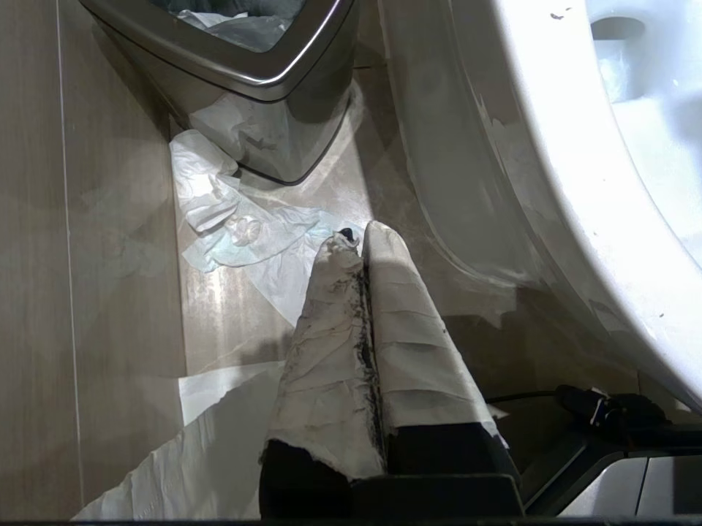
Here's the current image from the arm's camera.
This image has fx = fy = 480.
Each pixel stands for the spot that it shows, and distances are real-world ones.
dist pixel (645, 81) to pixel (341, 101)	35.6 cm
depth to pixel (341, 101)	67.5 cm
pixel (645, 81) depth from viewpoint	49.3 cm
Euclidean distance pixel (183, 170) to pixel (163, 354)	26.5 cm
